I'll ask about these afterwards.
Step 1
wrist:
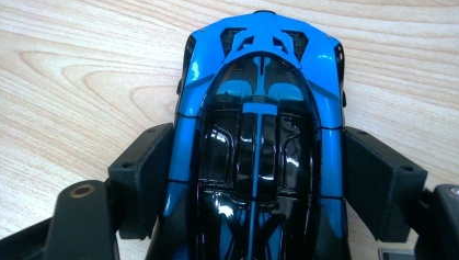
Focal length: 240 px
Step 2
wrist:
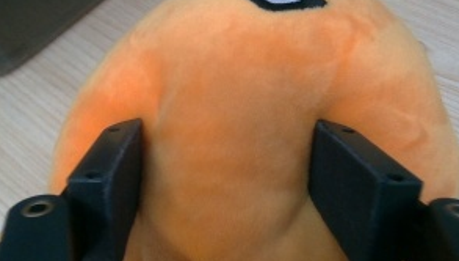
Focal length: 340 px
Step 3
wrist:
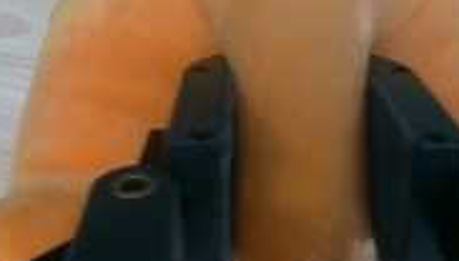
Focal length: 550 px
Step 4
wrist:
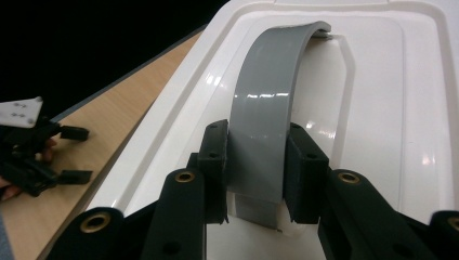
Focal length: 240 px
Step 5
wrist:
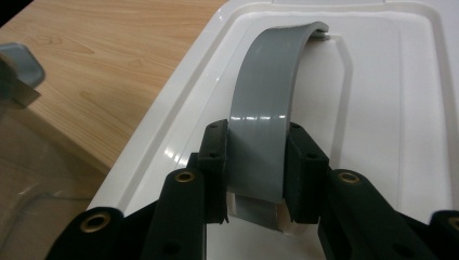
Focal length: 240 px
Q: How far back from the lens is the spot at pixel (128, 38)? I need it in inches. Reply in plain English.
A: Along the camera's viewing axis, the spot at pixel (128, 38) is 11.5 in out.
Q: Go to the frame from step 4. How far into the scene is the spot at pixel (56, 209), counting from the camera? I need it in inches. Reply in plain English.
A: Judging by eye, the spot at pixel (56, 209) is 13.1 in from the camera.
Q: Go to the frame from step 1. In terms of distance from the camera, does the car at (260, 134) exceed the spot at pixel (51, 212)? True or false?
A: False.
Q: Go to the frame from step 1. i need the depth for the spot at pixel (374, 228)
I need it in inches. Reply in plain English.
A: Along the camera's viewing axis, the spot at pixel (374, 228) is 2.7 in out.
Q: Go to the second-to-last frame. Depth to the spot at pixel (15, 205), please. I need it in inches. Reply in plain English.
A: Looking through the camera, the spot at pixel (15, 205) is about 13.7 in away.
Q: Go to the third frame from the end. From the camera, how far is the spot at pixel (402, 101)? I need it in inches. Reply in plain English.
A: The spot at pixel (402, 101) is at a depth of 3.5 in.
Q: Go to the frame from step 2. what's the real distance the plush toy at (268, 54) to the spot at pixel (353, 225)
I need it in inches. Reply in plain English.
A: From the plush toy at (268, 54) to the spot at pixel (353, 225) it is 2.0 in.
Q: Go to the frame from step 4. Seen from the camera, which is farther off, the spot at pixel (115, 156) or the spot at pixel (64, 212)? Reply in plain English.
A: When the spot at pixel (115, 156) and the spot at pixel (64, 212) are compared by camera distance, the farther is the spot at pixel (115, 156).
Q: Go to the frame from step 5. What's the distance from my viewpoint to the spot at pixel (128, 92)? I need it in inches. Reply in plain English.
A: Along the camera's viewing axis, the spot at pixel (128, 92) is 9.7 in out.
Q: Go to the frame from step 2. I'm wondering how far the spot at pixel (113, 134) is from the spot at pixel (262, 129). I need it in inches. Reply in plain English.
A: The spot at pixel (262, 129) and the spot at pixel (113, 134) sit about 1.6 in from each other.
